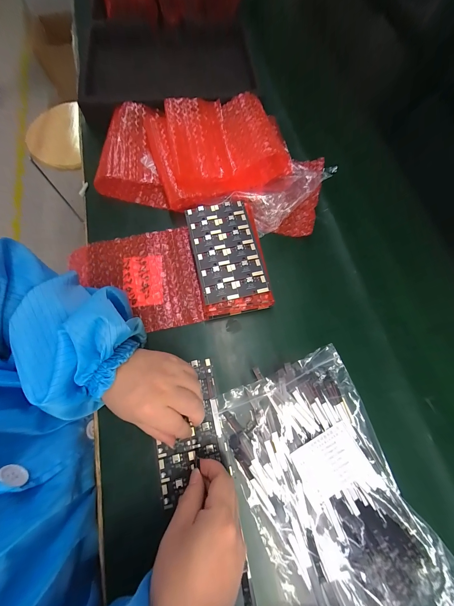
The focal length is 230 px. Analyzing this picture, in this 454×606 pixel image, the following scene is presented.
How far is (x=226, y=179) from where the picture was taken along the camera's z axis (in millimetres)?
333

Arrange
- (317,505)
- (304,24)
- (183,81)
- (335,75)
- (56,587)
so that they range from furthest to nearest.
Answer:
1. (335,75)
2. (304,24)
3. (183,81)
4. (317,505)
5. (56,587)

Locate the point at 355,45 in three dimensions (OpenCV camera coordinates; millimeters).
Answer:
(540, -1084, 982)

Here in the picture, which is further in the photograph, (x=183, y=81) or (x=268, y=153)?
(x=183, y=81)

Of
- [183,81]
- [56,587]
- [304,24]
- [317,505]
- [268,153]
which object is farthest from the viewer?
[304,24]

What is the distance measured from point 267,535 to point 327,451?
96mm

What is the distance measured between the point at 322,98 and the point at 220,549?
1.561m

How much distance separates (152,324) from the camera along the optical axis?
287mm

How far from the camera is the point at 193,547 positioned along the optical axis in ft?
0.534

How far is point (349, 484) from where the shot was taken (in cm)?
23.7

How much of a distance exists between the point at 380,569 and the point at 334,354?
18.7 cm

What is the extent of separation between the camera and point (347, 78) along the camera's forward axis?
1.080 metres

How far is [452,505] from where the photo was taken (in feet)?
0.787

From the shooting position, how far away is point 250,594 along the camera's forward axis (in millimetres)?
206

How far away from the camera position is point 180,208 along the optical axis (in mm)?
342

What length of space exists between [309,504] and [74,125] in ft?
4.119

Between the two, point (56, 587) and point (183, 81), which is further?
point (183, 81)

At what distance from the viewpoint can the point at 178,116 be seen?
1.132 feet

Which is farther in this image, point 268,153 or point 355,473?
point 268,153

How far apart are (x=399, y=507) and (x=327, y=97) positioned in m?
1.535

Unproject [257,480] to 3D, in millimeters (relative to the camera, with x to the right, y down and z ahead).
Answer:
(31, 181, 237)

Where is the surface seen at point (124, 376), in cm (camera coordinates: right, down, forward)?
(-9.9, 7.0, 22.4)

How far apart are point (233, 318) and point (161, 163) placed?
245 millimetres
